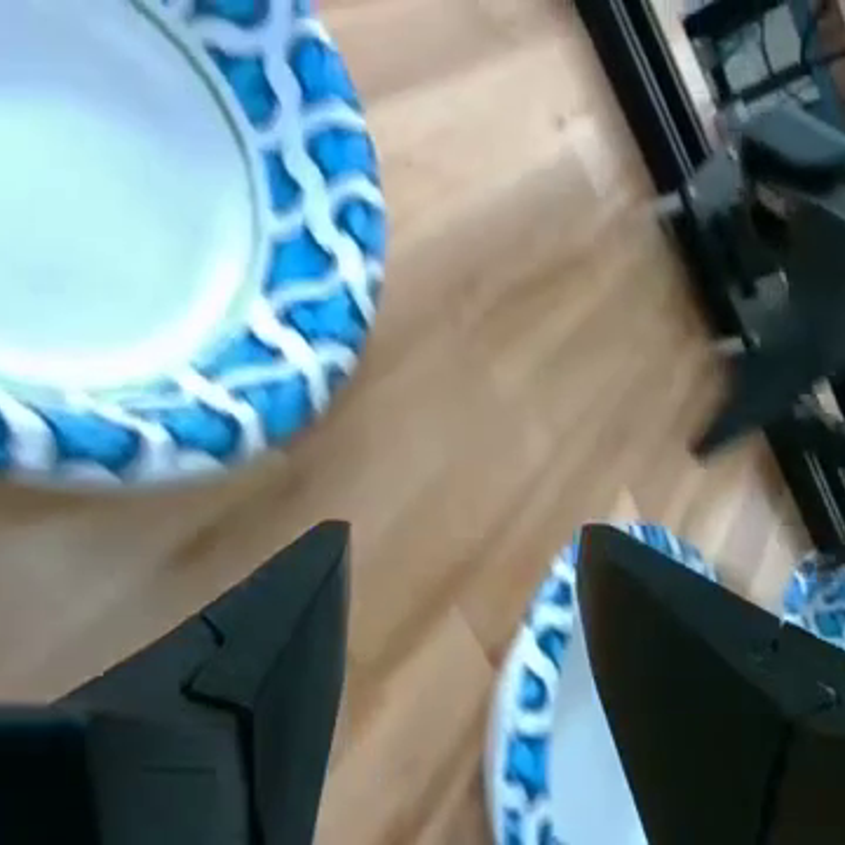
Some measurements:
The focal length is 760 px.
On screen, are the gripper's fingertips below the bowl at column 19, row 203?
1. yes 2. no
1.
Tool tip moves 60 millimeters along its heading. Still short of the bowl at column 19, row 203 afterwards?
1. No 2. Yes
2.
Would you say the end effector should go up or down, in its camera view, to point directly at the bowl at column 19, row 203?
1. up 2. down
1.
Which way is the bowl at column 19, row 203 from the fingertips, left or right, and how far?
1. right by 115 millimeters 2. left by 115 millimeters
2.
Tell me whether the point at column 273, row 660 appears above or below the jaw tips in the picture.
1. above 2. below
2.
